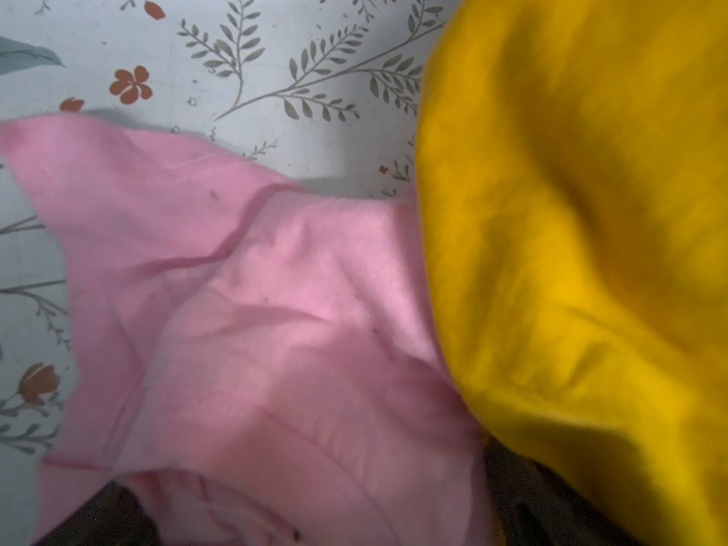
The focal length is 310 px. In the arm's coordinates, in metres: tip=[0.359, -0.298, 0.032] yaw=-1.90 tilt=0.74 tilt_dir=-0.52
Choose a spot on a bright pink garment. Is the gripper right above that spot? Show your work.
Bright pink garment: pixel (250, 444)
Where the gripper would land: (323, 436)
Offset right in the image ≈ -0.024 m
Offset up in the image ≈ 0.005 m (measured in the arm's xy plane; from this camera angle, the point appears below the landing spot)
Image right, in the arm's axes = (cos(yaw), sin(yaw)) = (cos(-1.90), sin(-1.90)) = (-0.323, -0.946)
Image up, in the arm's axes = (-sin(yaw), cos(yaw)) = (0.946, -0.323)
Move = offset right × image right + offset up × image up = -0.024 × (-0.323, -0.946) + 0.005 × (0.946, -0.323) = (0.012, 0.021) m
New position = tip + move = (0.359, -0.298) + (0.012, 0.021) = (0.371, -0.277) m
Distance to move = √(0.012² + 0.021²) = 0.024 m
Lined up (within 0.02 m)? 0.024 ≥ 0.02, so no
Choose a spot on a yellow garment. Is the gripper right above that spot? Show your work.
Yellow garment: pixel (596, 116)
Where the gripper would land: (323, 436)
Offset right in the image ≈ 0.038 m
Offset up in the image ≈ 0.064 m
Image right, in the arm's axes = (cos(yaw), sin(yaw)) = (cos(-1.90), sin(-1.90)) = (-0.323, -0.946)
Image up, in the arm's axes = (-sin(yaw), cos(yaw)) = (0.946, -0.323)
Move = offset right × image right + offset up × image up = 0.038 × (-0.323, -0.946) + 0.064 × (0.946, -0.323) = (0.048, -0.057) m
New position = tip + move = (0.359, -0.298) + (0.048, -0.057) = (0.407, -0.355) m
Distance to move = √(0.048² + (-0.057)²) = 0.075 m
Lined up (within 0.02 m)? 0.075 ≥ 0.02, so no
